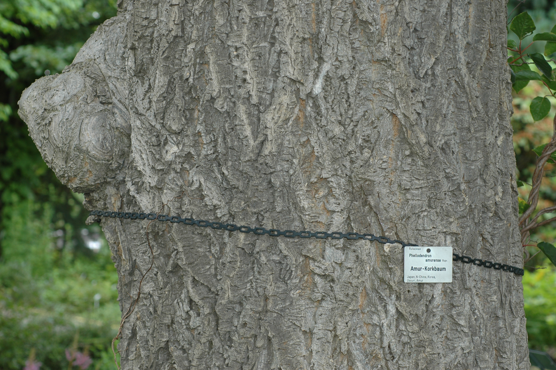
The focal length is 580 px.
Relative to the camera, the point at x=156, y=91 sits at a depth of 123 centimetres.
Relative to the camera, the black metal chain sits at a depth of 115 centimetres.
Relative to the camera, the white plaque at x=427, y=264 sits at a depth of 116 centimetres.
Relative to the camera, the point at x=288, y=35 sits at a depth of 115 centimetres.
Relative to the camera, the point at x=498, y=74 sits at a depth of 122 centimetres.
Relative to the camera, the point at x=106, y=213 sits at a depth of 134 centimetres.
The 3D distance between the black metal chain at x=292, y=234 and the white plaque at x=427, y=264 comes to 27 centimetres.
